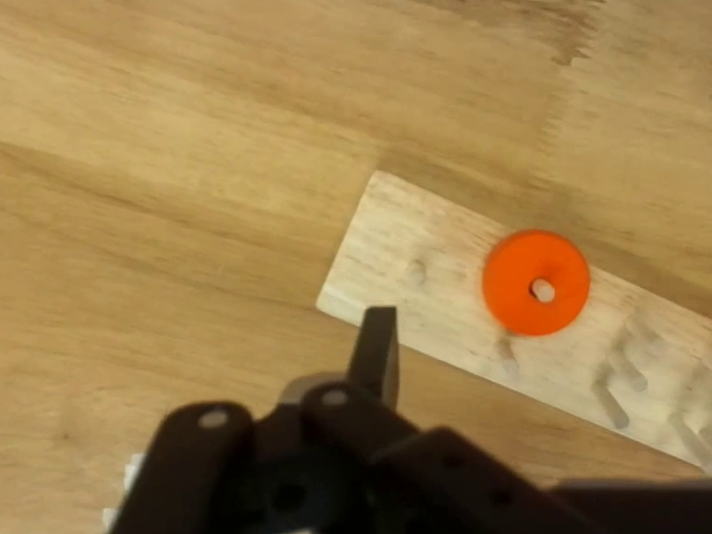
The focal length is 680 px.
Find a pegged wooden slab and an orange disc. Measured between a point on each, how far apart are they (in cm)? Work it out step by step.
Pegged wooden slab: at (646, 368), depth: about 26.1 cm
Orange disc: at (536, 283), depth: about 24.4 cm
Offset in the image plane: about 5.6 cm
Depth offset = 26.1 - 24.4 = 1.7 cm
Straight-line distance = sqrt(offset in the image plane^2 + depth offset^2) = sqrt(5.6^2 + 1.7^2) = 5.9 cm
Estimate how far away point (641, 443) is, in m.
0.27
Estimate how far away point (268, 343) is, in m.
0.25
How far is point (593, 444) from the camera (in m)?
0.27
